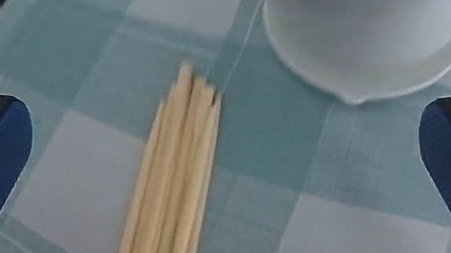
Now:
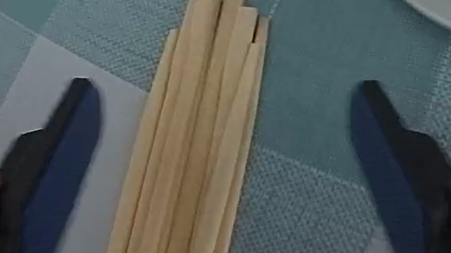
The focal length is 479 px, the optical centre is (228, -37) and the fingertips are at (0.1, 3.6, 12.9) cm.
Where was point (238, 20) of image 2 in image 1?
[202, 94]
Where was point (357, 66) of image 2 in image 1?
[276, 117]
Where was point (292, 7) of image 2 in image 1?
[236, 85]
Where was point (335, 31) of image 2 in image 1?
[262, 98]
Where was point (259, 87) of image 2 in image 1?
[217, 133]
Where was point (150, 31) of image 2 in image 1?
[147, 102]
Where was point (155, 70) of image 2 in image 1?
[151, 126]
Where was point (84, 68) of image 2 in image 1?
[101, 128]
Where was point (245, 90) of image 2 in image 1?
[207, 135]
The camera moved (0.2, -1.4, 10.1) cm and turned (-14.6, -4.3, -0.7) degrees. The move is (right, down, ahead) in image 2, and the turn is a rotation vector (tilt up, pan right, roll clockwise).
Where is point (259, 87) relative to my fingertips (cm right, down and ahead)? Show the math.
Same point in image 1: (217, 133)
Lens distortion: too large to triangulate
Depth ≈ 14.5 cm
Right of the camera = (x - centre x) × depth / focal length = (259 - 228) × 14.5 / 479 = 0.9 cm
Down from the camera = (y - centre y) × depth / focal length = (87 - (-37)) × 14.5 / 479 = 3.8 cm
Offset = (right, down, depth) - fingertips = (0.9, 3.8, 14.5) - (0.1, 3.6, 12.9) = (0.8, 0.2, 1.6) cm
Between the fingers? maybe
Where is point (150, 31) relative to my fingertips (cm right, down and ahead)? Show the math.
Same point in image 1: (147, 102)
Lens distortion: too large to triangulate
Depth ≈ 16.7 cm
Right of the camera = (x - centre x) × depth / focal length = (150 - 228) × 16.7 / 479 = -2.7 cm
Down from the camera = (y - centre y) × depth / focal length = (31 - (-37)) × 16.7 / 479 = 2.4 cm
Offset = (right, down, depth) - fingertips = (-2.7, 2.4, 16.7) - (0.1, 3.6, 12.9) = (-2.8, -1.2, 3.8) cm
Between the fingers? no
